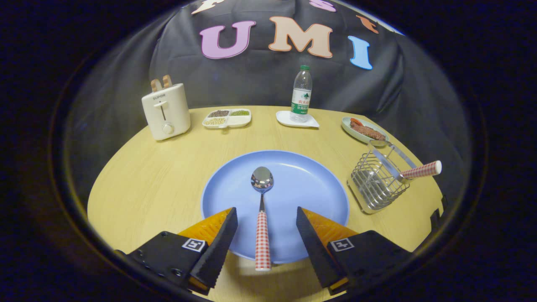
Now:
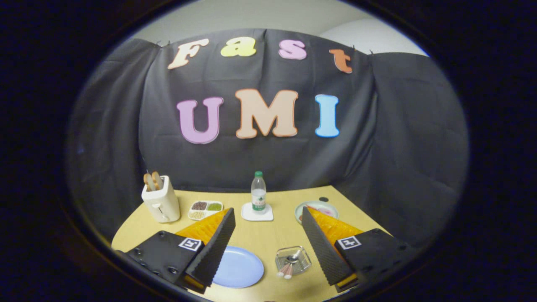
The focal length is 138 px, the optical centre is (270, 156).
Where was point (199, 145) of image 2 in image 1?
[221, 60]
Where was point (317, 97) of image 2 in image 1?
[350, 37]
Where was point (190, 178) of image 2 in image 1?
[206, 96]
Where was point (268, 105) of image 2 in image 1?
[304, 30]
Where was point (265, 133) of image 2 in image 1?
[300, 50]
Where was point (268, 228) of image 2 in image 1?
[315, 136]
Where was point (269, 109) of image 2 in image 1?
[304, 33]
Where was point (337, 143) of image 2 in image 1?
[371, 76]
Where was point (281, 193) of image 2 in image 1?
[316, 110]
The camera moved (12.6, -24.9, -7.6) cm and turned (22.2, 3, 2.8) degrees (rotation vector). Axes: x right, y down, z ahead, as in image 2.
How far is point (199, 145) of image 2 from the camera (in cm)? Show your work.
Same point in image 1: (221, 60)
Lens distortion: too large to triangulate
Depth by eye ≈ 73.1 cm
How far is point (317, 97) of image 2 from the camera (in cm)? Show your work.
Same point in image 1: (350, 37)
Lens distortion: too large to triangulate
Depth by eye ≈ 73.9 cm
